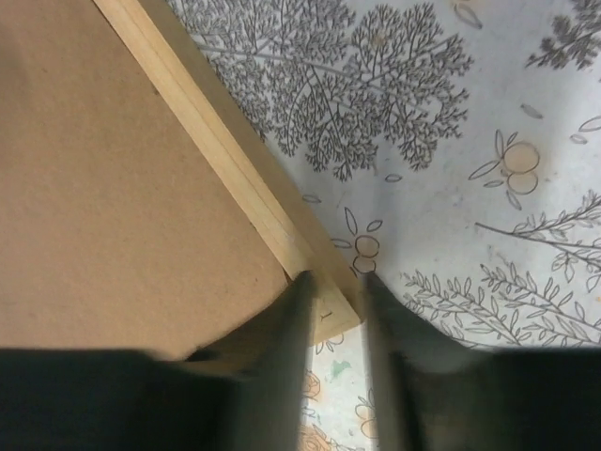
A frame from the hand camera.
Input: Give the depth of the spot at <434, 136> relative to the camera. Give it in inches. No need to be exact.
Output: about 5 inches
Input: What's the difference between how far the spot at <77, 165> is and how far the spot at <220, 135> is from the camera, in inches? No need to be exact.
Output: about 2 inches
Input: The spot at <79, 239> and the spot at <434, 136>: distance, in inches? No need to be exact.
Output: about 7 inches
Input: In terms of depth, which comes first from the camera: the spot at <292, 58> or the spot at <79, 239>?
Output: the spot at <292, 58>
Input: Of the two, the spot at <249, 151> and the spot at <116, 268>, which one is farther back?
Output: the spot at <116, 268>
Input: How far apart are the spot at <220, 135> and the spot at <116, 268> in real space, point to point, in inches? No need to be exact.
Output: about 4 inches
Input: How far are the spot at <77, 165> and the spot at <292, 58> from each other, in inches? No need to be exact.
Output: about 4 inches
